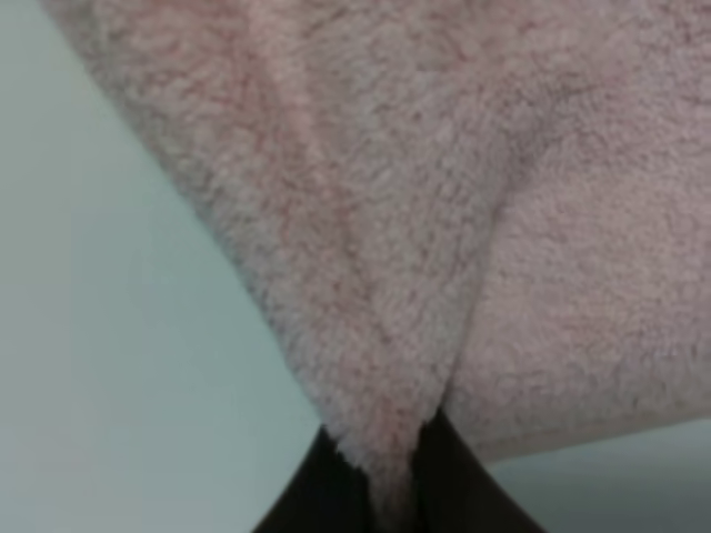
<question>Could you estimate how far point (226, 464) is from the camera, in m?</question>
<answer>0.123 m</answer>
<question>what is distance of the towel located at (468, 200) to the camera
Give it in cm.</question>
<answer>10.3 cm</answer>
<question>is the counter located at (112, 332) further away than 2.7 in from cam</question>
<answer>yes</answer>
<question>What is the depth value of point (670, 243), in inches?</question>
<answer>4.1 in</answer>
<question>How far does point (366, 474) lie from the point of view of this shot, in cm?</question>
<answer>9.7 cm</answer>
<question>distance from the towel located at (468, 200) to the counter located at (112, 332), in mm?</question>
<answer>65 mm</answer>
